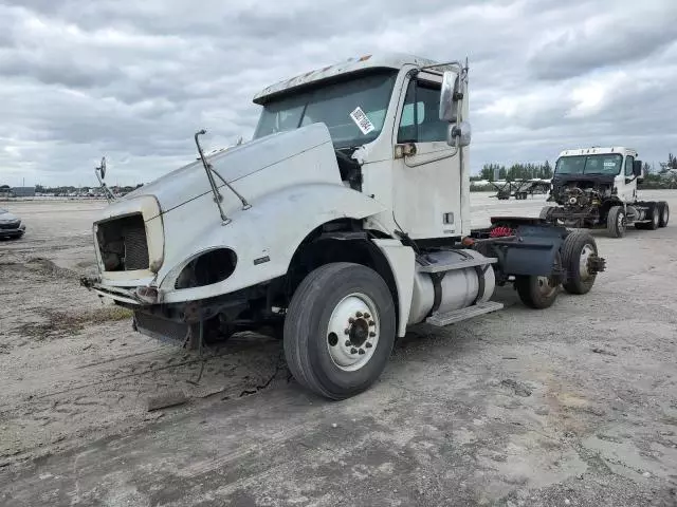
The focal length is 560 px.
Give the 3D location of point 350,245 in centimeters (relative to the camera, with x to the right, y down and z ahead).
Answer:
(11, -7, 496)

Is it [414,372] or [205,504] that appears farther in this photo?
[414,372]

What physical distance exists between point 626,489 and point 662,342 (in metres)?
3.47

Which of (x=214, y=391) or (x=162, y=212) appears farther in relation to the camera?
(x=214, y=391)

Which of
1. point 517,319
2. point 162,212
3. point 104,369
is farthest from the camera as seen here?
point 517,319

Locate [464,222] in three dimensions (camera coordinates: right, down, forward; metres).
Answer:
(1.41, -0.35, 6.29)

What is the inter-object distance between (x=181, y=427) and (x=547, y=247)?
5182mm

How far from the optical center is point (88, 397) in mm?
4695

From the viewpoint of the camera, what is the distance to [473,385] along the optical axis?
15.9 feet

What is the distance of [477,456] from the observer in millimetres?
3529

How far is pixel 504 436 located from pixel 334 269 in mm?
1703

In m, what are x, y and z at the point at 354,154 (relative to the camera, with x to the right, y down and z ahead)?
(0.15, -0.89, 5.10)

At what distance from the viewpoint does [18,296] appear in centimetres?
941

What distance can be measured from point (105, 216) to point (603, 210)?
18.5m

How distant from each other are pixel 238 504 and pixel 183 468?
1.89ft

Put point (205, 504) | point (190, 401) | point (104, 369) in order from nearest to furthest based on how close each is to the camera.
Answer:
1. point (205, 504)
2. point (190, 401)
3. point (104, 369)

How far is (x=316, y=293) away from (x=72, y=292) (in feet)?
23.1

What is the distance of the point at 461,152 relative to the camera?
20.0ft

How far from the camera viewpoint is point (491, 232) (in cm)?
827

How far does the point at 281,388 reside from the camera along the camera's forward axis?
4859mm

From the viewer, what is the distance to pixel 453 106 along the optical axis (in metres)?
4.69

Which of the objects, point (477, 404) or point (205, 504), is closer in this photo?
point (205, 504)

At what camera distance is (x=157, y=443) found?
383cm
